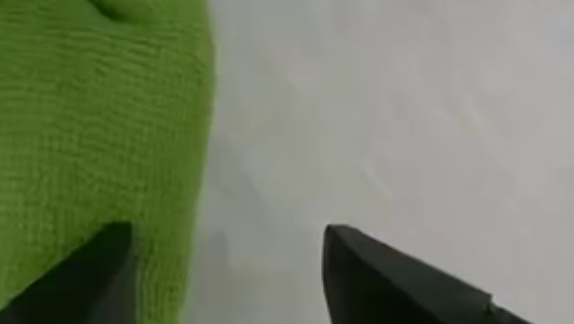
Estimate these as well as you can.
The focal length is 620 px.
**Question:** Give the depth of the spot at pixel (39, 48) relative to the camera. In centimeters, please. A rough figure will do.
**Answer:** About 11 centimeters.

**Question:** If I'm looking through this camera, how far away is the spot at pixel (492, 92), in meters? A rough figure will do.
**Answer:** About 0.18 meters.

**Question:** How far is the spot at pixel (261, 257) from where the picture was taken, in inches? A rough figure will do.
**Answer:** About 6 inches.

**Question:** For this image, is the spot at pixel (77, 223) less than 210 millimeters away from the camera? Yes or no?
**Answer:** Yes.

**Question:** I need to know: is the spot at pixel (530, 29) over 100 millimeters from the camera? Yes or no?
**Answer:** Yes.

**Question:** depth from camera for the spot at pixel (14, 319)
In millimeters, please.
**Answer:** About 65 millimeters.

